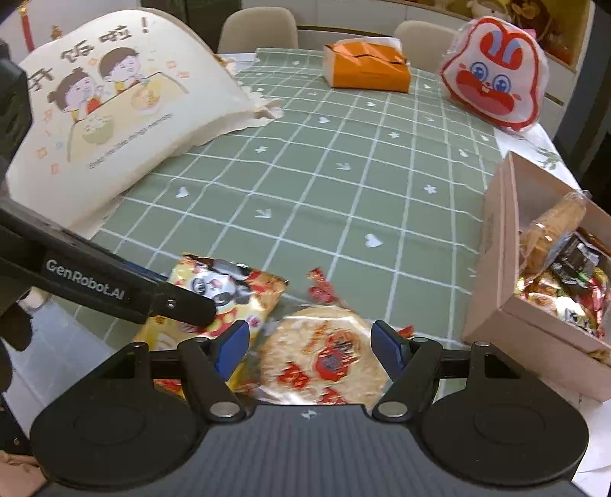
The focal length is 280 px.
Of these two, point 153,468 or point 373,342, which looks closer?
point 153,468

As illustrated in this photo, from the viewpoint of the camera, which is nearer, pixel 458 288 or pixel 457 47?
pixel 458 288

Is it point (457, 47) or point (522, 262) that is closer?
point (522, 262)

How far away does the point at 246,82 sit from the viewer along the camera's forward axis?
0.477m

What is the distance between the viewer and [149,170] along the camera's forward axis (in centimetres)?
29.0

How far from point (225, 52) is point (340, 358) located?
147.0 cm

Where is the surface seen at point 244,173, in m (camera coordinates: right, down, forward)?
(-0.071, -0.092, 0.296)

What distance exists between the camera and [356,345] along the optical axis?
160 mm

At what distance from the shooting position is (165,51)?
0.850 feet

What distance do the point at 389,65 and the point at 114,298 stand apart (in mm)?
538

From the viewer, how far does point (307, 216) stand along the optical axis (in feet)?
0.846

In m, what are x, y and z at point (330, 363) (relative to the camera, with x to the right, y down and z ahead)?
(0.012, 0.060, 0.156)

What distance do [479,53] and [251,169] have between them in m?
0.461

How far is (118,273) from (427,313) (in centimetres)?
20.1

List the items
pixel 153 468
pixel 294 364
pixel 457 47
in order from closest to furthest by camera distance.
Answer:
1. pixel 153 468
2. pixel 294 364
3. pixel 457 47

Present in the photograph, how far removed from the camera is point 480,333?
17.0 centimetres

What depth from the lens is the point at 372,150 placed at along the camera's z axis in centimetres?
32.7

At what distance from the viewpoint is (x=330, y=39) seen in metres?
1.065

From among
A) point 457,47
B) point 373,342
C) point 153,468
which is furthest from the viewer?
point 457,47

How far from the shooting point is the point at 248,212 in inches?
10.25

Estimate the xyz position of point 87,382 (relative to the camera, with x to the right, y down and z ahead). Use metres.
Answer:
(-0.060, 0.034, 0.054)

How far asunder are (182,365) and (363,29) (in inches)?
56.96

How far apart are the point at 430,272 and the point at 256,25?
1.388 meters
